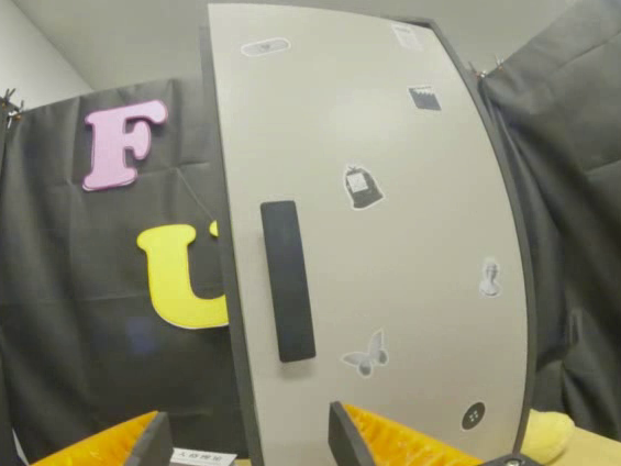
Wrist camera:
pixel column 71, row 224 camera depth:
34.0 in.
pixel column 193, row 461 camera depth:
23.7 in.
pixel column 112, row 306 camera depth:
32.7 in.
pixel column 136, row 182 camera depth:
37.2 in.
